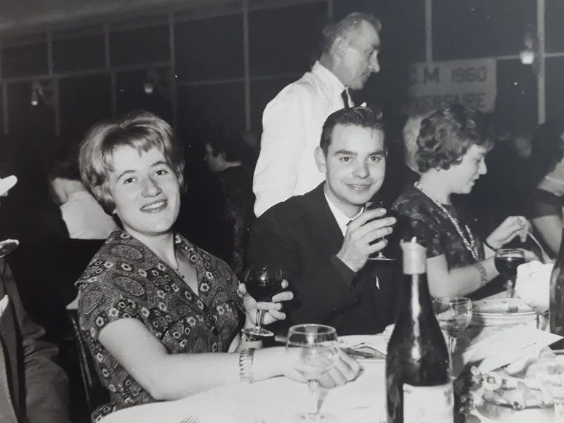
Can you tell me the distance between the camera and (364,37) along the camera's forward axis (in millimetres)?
1840

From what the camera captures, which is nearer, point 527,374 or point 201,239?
point 527,374

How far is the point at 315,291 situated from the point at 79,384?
790mm

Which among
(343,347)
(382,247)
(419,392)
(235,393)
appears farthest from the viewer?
(382,247)

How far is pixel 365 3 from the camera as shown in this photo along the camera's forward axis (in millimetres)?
1778

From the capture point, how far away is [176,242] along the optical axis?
5.36 feet

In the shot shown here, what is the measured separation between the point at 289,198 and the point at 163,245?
0.46 m

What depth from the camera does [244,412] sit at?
1.00m

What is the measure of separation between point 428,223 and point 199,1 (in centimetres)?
103

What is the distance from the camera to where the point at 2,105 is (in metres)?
1.74

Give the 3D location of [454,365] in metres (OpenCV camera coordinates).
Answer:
(0.35, 0.32, 1.21)

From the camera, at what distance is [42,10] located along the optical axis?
1.83m

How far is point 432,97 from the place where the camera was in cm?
180

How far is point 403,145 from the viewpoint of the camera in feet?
6.16

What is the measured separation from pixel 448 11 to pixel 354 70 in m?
0.34

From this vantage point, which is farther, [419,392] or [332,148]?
[332,148]

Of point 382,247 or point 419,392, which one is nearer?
point 419,392

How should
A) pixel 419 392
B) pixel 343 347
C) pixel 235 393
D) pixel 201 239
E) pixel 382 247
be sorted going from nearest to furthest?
pixel 419 392 < pixel 235 393 < pixel 343 347 < pixel 382 247 < pixel 201 239

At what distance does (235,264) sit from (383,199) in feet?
1.77

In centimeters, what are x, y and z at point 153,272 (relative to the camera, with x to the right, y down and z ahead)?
(-32, 15, 145)

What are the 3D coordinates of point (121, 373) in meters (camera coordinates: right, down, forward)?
(-0.37, 0.37, 1.36)

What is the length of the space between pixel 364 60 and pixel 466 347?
976 millimetres

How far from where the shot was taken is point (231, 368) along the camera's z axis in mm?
1173
